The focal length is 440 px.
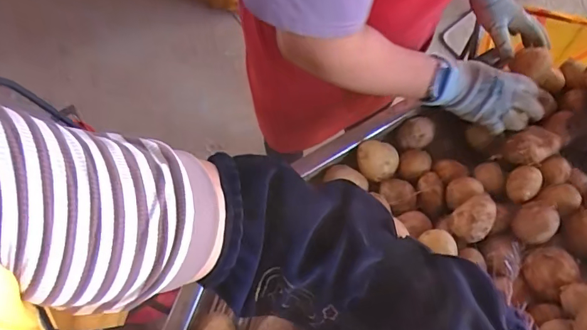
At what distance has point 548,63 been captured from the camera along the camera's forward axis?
0.694m

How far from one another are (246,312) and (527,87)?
506mm

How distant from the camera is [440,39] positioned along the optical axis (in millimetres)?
1682

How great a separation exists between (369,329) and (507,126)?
472mm

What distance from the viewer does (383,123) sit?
25.78 inches

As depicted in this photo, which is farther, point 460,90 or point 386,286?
point 460,90

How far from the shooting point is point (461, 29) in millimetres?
1773

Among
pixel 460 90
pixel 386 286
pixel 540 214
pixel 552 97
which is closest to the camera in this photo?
pixel 386 286

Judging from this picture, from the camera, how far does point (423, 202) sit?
2.060 feet

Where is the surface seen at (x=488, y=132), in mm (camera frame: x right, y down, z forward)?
(295, -49, 670)

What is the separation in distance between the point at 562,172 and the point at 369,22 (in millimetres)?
352

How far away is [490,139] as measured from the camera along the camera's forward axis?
2.236 ft

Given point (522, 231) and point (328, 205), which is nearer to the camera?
point (328, 205)

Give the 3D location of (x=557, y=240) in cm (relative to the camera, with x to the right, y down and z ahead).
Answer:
(35.2, 10.1, 59.0)

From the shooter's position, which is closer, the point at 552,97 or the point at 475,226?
the point at 475,226

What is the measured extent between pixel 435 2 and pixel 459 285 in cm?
42.8

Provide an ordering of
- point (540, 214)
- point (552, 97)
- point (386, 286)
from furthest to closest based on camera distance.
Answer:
point (552, 97) → point (540, 214) → point (386, 286)

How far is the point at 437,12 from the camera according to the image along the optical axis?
0.610 meters

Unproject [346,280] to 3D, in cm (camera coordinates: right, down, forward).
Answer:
(3.3, 7.3, 27.9)

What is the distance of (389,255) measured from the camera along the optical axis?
0.289 meters

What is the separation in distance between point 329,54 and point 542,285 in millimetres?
372

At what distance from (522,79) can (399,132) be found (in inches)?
7.20

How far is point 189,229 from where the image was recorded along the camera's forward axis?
251 millimetres
